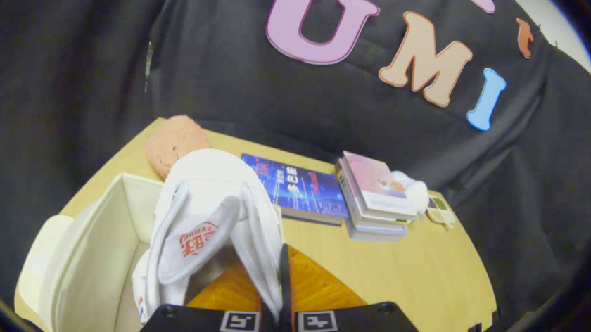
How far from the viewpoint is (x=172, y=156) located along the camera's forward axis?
1.324ft

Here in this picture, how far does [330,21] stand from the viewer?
1.900 feet

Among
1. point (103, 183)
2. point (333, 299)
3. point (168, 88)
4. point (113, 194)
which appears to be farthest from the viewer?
point (168, 88)

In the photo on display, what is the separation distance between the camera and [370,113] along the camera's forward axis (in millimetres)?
771

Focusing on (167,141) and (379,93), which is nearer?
(167,141)

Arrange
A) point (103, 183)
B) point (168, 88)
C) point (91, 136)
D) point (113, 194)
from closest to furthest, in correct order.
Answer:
point (113, 194), point (103, 183), point (91, 136), point (168, 88)

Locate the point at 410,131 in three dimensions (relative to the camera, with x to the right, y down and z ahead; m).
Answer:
(0.451, -0.149, 0.816)

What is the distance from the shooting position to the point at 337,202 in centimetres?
54.4

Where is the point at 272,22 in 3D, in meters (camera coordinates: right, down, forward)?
(-0.061, -0.503, 0.574)

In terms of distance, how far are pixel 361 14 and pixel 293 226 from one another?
73.9 cm

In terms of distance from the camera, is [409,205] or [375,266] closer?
[375,266]

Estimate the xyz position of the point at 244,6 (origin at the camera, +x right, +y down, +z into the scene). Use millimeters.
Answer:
(-145, -558, 531)

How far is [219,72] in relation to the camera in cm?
65.6

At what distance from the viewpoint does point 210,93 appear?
697 millimetres

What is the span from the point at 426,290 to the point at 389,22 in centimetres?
89.4

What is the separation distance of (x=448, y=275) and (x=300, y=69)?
842 mm

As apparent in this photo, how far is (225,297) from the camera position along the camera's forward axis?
85 mm

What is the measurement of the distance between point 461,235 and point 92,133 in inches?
52.48

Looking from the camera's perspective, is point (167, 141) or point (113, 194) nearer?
point (113, 194)

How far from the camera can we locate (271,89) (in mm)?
709

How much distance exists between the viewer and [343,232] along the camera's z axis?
51.5 cm

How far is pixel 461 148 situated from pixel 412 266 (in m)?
0.706

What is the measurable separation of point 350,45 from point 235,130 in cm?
51.5
